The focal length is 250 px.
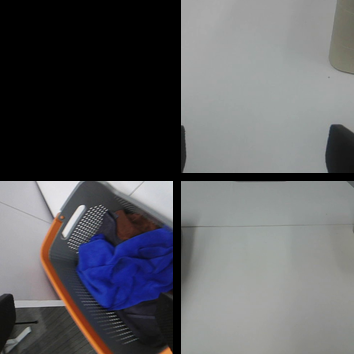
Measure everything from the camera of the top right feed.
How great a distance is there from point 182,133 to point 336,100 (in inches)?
13.40

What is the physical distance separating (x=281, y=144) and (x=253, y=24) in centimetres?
28.9

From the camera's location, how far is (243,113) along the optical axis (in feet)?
1.327

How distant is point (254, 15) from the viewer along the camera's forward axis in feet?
1.858

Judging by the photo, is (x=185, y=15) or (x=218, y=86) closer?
(x=218, y=86)

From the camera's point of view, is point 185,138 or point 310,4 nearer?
point 185,138

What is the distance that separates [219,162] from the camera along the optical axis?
355 mm

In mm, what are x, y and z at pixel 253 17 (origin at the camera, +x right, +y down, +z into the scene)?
(-31, -159, 561)

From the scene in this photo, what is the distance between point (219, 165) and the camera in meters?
0.352

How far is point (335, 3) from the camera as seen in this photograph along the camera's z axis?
588 mm

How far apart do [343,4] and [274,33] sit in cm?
19.6

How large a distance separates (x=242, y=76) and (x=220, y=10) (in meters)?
0.217

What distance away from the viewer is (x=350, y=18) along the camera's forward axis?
361 mm

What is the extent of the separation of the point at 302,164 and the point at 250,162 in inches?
2.84

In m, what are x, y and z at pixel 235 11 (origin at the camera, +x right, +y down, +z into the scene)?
(-0.075, -0.178, 0.577)

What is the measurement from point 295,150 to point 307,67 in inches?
6.52

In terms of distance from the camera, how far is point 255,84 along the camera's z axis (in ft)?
1.447

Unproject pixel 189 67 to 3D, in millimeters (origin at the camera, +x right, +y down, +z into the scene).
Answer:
(-151, -38, 469)

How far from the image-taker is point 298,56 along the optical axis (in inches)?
19.02

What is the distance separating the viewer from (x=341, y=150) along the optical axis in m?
0.106

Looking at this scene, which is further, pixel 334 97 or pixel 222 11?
pixel 222 11
